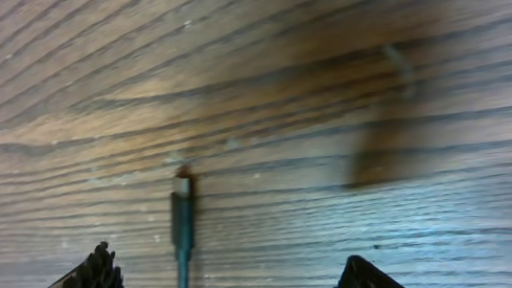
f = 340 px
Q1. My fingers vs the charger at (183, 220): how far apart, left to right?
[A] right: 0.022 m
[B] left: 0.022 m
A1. [B] left: 0.022 m

